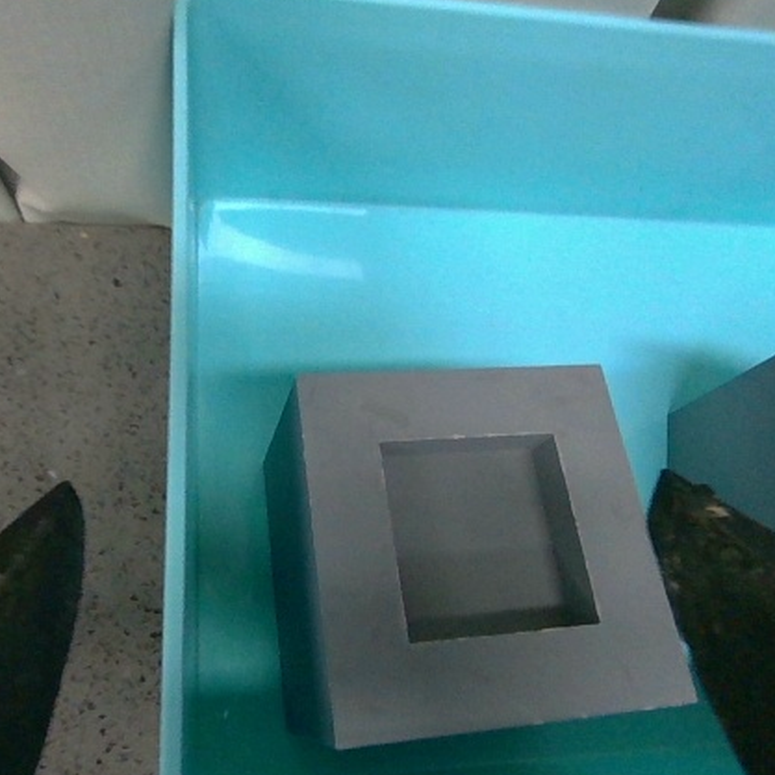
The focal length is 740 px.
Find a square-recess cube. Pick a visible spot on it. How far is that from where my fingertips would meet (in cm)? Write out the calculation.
Where the fingertips would meet: pixel (363, 503), depth ≈ 10.2 cm
Square-recess cube: pixel (473, 553), depth ≈ 18.9 cm
Forward = object depth − fingertip depth = 18.9 − 10.2 = 8.7 cm
Right of the fingertips ≈ 3.7 cm
Down from the fingertips ≈ 2.9 cm
Total distance = √(forward² + right² + down²) = √(8.7² + 3.7² + 2.9²) = 9.9 cm
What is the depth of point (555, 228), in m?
0.332
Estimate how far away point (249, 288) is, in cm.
29.5
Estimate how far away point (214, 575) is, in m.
0.247
